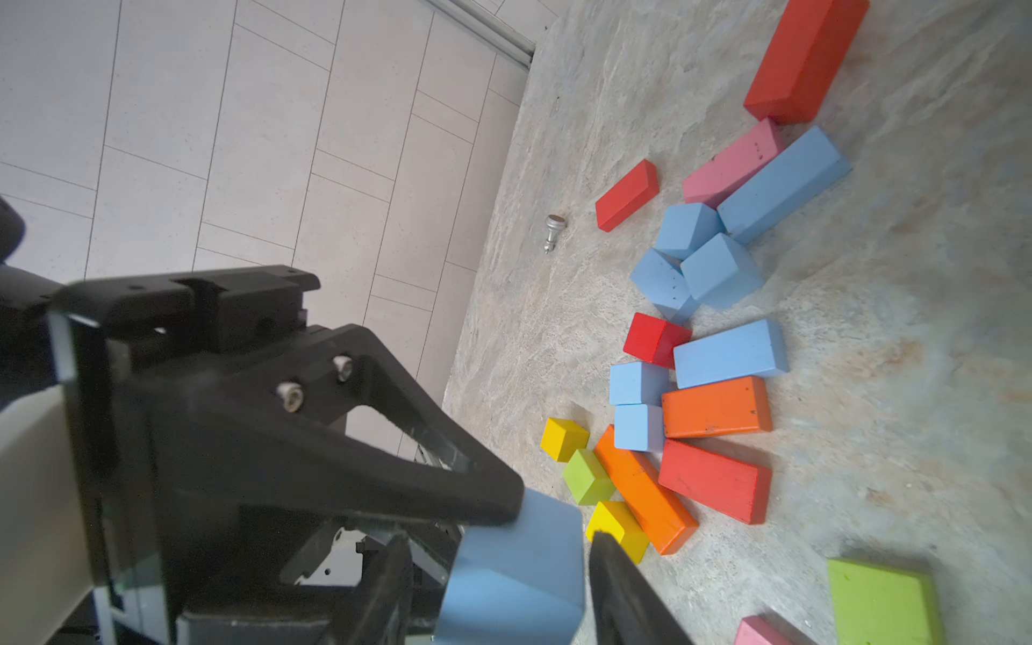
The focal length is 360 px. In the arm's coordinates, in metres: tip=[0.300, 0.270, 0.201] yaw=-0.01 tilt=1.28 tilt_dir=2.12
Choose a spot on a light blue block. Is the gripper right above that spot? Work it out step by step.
Light blue block: at (518, 580)
Where the gripper would land: (502, 548)
Offset right in the picture ~ 0.012 m
Offset up in the picture ~ -0.006 m
Picture right, in the arm's axes = (cos(yaw), sin(yaw)) = (cos(-0.01), sin(-0.01)) = (1.000, -0.010)
Picture up, in the arm's axes = (-sin(yaw), cos(yaw)) = (0.010, 1.000)
Move = offset right * picture right + offset up * picture up = 0.012 * (1.000, -0.010) + (-0.006) * (0.010, 1.000) = (0.012, -0.006) m
New position = tip + move = (0.300, 0.270) + (0.012, -0.006) = (0.312, 0.264) m
Length of the move = sqrt(0.012**2 + (-0.006)**2) = 0.013 m
Lined up (within 0.02 m)? 0.013 < 0.02, so yes
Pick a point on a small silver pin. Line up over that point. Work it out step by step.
Small silver pin: at (552, 229)
Where the gripper would land: (502, 548)
Offset right in the picture ~ -0.165 m (measured parallel to the ground, though from here the point appears right of the landing spot)
Offset up in the picture ~ 0.322 m
Picture right, in the arm's axes = (cos(yaw), sin(yaw)) = (cos(-0.01), sin(-0.01)) = (1.000, -0.010)
Picture up, in the arm's axes = (-sin(yaw), cos(yaw)) = (0.010, 1.000)
Move = offset right * picture right + offset up * picture up = -0.165 * (1.000, -0.010) + 0.322 * (0.010, 1.000) = (-0.162, 0.324) m
New position = tip + move = (0.300, 0.270) + (-0.162, 0.324) = (0.138, 0.594) m
Length of the move = sqrt((-0.162)**2 + 0.324**2) = 0.362 m
Lined up to begin with (within 0.02 m)? 0.362 >= 0.02, so no
